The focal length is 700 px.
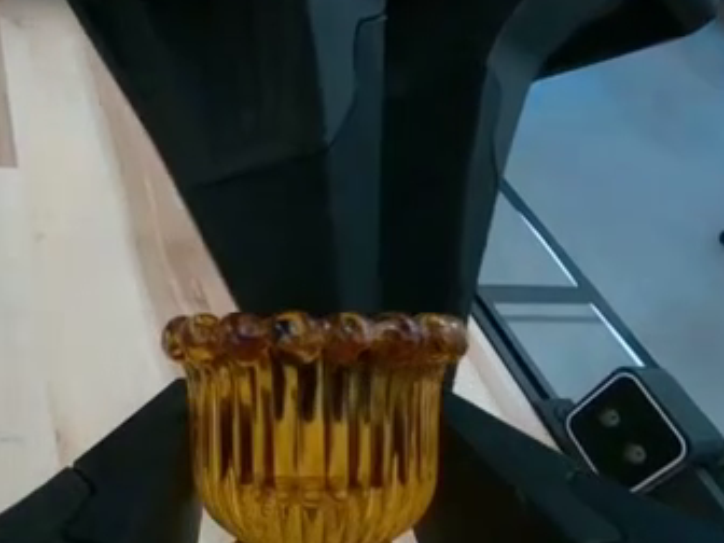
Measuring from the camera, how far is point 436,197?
0.111 metres

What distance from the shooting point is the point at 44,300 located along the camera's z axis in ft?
1.010

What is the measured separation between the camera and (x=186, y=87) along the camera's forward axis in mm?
89

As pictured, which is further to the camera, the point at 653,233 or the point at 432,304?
the point at 653,233

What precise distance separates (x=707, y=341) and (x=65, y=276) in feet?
8.086

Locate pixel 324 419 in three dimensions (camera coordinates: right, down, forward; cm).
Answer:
(-0.5, 1.8, 8.4)

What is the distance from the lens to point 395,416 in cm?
8.7

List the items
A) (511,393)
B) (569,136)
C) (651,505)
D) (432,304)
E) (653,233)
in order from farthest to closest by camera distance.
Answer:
(569,136) > (653,233) > (511,393) > (432,304) > (651,505)

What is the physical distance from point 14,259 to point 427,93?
0.272m

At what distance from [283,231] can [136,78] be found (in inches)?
1.09

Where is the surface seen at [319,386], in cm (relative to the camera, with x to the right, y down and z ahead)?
(-0.5, 1.4, 8.4)

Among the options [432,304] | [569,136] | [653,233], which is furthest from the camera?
[569,136]

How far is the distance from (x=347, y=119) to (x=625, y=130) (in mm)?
3922

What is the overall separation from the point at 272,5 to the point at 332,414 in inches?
2.03

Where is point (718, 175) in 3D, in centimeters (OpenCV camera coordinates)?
(169.4, -45.9, 371.6)

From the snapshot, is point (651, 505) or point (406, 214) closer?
point (651, 505)

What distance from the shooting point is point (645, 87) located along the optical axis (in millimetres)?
4427

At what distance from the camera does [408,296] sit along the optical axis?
10.6 centimetres

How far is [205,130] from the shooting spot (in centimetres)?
9.0

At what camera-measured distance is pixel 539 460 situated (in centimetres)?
8.0

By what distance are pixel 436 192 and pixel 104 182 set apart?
328 millimetres

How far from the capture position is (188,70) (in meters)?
0.088
